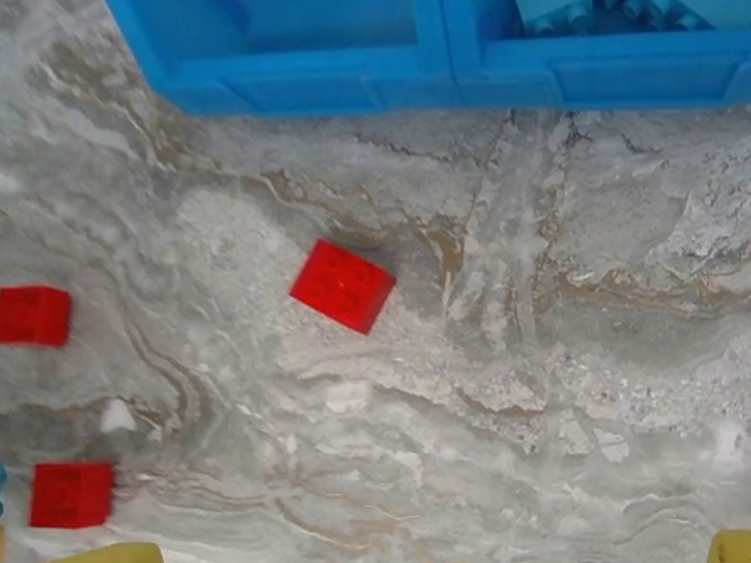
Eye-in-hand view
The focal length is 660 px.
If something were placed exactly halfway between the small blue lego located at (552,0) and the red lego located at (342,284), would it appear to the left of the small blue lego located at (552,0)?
yes

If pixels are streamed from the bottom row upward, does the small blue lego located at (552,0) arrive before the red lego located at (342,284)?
no

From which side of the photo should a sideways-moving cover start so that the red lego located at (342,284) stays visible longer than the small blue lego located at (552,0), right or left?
right

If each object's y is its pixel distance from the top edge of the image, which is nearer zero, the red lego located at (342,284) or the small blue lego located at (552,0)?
the small blue lego

